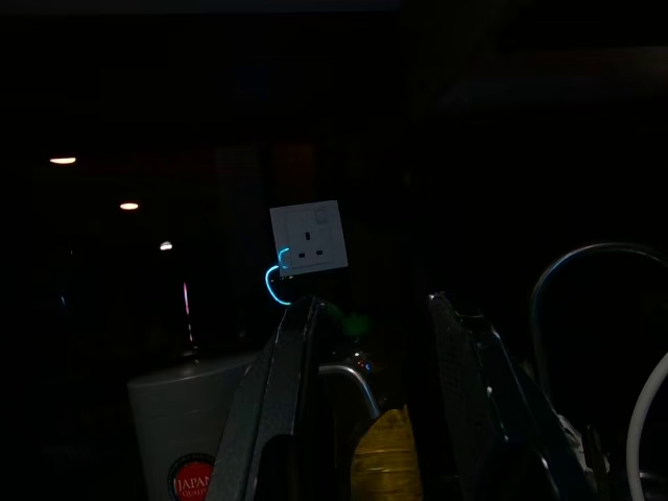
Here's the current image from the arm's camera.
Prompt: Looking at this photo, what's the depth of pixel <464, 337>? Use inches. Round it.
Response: 3in.

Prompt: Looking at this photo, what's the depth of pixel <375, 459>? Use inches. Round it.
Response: 17in.

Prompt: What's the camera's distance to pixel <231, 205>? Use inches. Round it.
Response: 20in.

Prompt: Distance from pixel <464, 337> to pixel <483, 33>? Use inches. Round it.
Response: 17in.

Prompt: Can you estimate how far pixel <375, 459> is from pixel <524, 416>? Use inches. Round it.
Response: 16in.

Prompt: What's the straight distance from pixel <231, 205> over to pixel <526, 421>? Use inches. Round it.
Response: 19in.

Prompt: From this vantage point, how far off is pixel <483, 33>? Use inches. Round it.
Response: 16in.

